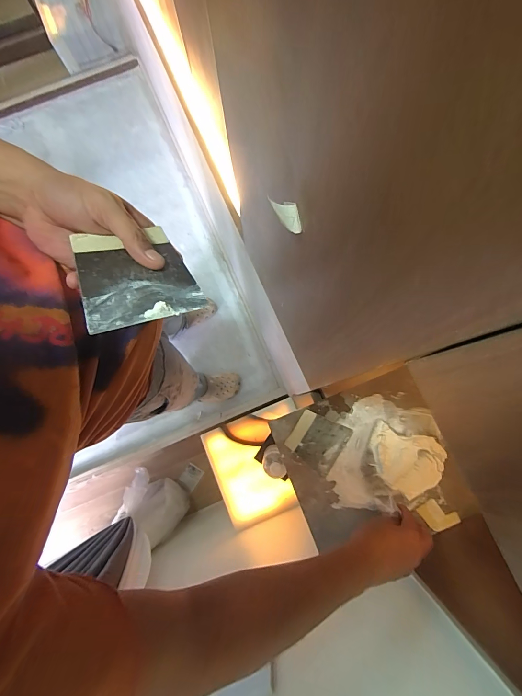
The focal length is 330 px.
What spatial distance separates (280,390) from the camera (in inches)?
57.70

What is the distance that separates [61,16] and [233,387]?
2.340m

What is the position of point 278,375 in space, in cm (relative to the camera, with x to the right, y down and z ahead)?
(7.9, 12.6, 147.0)

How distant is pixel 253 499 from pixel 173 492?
23.10 inches

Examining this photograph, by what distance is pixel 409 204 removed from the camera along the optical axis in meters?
0.497

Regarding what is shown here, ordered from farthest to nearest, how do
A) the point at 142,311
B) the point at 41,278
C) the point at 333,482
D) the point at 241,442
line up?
the point at 241,442 > the point at 333,482 > the point at 41,278 > the point at 142,311

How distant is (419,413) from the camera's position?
0.656m

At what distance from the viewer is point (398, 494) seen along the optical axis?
629mm

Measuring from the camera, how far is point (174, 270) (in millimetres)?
297

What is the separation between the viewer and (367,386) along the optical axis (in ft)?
2.201

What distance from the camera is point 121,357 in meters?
0.375

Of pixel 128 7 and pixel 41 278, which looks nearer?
pixel 41 278

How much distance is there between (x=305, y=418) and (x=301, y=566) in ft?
0.916

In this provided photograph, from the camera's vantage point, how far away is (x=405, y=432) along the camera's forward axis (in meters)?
0.650

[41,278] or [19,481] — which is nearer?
[19,481]

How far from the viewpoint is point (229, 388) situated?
1448 millimetres

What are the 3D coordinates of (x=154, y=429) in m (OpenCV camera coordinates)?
(-0.489, 0.377, 1.498)

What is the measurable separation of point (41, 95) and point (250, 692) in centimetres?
289.8

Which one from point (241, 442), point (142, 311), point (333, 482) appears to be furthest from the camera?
point (241, 442)

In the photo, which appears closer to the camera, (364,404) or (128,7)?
(364,404)

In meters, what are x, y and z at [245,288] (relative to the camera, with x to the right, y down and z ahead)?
(-0.074, -0.282, 1.554)

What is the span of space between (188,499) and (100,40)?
276.1 cm

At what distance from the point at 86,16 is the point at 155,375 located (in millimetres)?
2397
